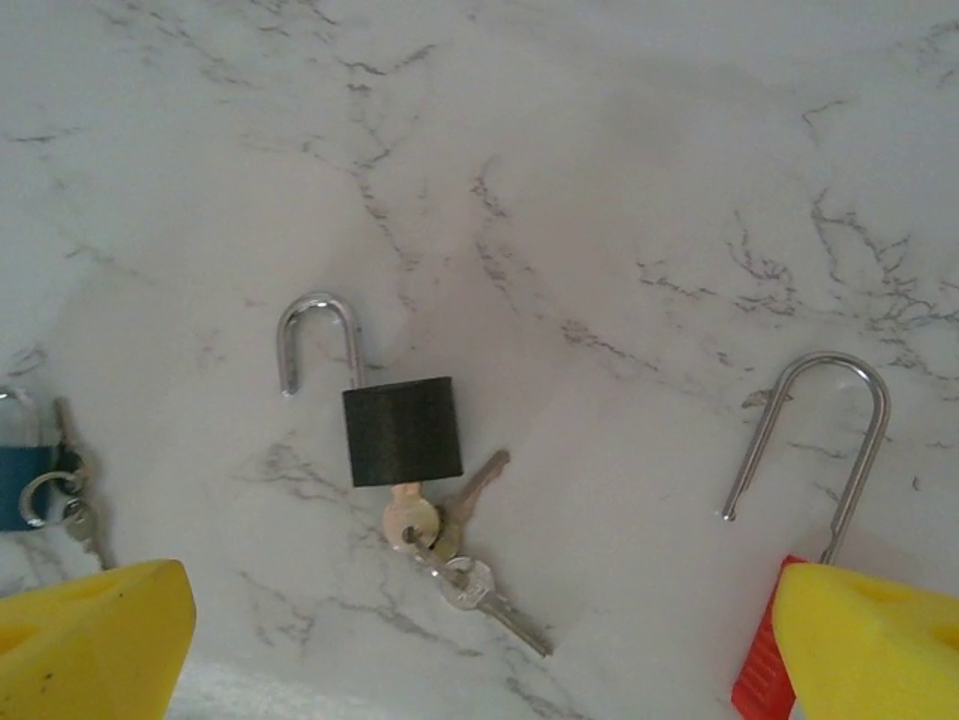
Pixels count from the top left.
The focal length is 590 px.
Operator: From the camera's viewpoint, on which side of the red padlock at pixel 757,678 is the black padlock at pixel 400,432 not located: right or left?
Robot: Right.
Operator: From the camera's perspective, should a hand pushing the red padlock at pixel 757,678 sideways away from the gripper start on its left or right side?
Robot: Left.
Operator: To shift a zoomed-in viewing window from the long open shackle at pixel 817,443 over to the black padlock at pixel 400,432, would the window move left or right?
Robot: Left.
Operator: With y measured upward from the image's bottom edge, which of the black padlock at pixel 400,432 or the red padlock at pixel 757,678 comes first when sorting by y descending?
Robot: The black padlock.
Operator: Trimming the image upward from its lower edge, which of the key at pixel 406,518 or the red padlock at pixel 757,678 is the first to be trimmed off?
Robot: The red padlock.
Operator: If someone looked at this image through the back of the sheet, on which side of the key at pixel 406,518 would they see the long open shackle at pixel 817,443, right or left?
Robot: Left.
